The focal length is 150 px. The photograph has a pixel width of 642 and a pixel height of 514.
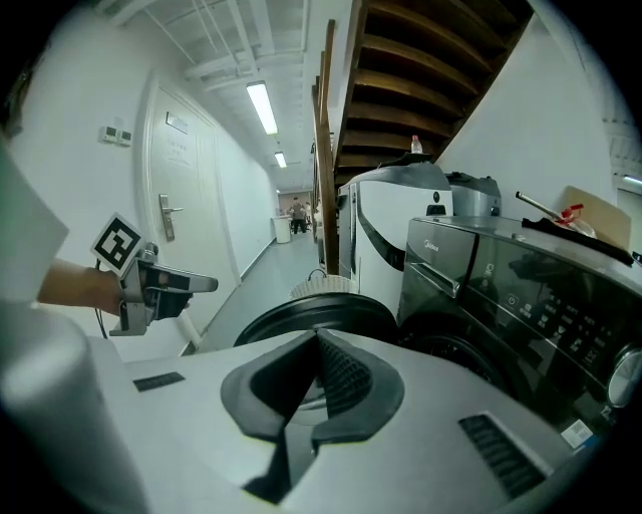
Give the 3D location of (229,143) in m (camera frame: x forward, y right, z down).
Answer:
(1.746, -1.304, -1.626)

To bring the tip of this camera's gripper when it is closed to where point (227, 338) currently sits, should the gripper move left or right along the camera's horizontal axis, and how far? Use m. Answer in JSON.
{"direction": "left", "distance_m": 0.716}

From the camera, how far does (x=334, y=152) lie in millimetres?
1355

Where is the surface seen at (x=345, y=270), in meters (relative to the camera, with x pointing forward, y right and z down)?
(1.087, 0.199, 0.121)

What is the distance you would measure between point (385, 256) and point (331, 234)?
1037mm

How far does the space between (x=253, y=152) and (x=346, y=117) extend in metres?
2.76

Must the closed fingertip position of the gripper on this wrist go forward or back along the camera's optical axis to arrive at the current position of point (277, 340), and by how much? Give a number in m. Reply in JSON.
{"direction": "back", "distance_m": 0.019}

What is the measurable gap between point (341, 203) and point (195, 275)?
0.97 metres

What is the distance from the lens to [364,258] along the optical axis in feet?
2.66

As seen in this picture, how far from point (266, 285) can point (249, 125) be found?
2815mm

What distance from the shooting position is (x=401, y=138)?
47.63 inches

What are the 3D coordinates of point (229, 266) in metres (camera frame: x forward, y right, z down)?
(1.716, -1.097, 0.156)

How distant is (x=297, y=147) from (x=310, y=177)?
3.539 feet

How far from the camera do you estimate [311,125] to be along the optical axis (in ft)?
7.92

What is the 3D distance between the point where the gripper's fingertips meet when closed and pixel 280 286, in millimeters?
1764

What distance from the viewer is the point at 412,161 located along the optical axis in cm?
59.8

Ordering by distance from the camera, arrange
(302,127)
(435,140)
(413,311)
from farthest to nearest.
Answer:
(302,127), (435,140), (413,311)

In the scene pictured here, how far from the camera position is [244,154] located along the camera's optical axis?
2.34 meters

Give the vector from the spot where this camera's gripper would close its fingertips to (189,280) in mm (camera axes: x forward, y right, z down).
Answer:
(72, -179, -14)

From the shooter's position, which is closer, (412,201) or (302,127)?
(412,201)

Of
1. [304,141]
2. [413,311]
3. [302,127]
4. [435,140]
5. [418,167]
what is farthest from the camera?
[304,141]

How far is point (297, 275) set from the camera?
2022 millimetres

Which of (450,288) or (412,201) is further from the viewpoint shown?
(412,201)

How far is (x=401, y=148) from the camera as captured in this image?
1.25 metres

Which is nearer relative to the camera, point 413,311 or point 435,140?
point 413,311

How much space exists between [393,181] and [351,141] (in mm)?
933

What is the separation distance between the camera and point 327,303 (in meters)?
0.32
